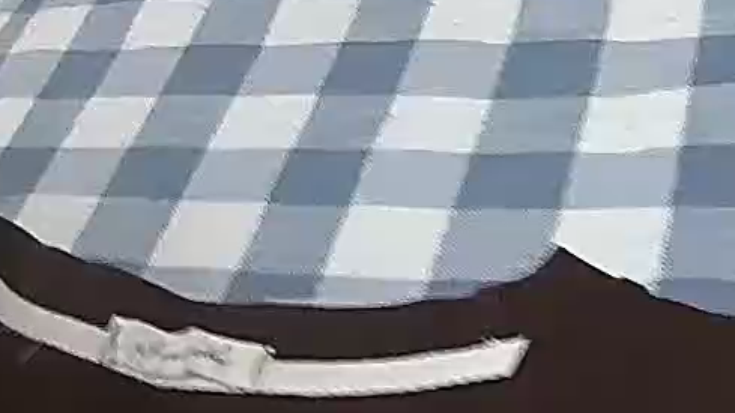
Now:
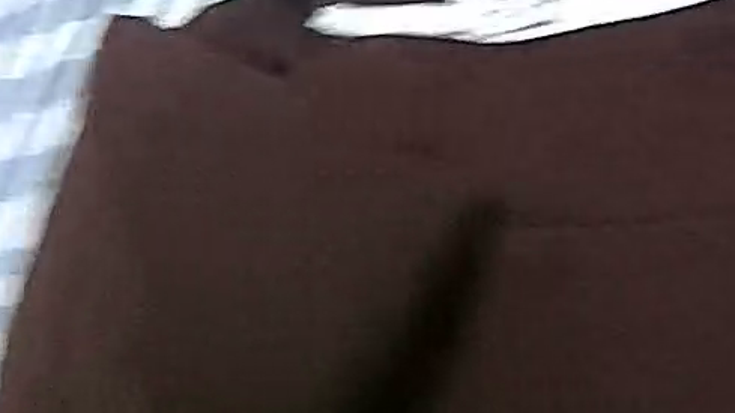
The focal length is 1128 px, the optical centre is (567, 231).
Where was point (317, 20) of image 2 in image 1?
out of view
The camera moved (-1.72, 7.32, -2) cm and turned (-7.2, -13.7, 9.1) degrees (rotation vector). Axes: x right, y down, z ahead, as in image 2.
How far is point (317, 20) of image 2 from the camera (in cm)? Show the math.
Match in image 1: out of view, so can't triangulate
Estimated depth ≈ 37.7 cm
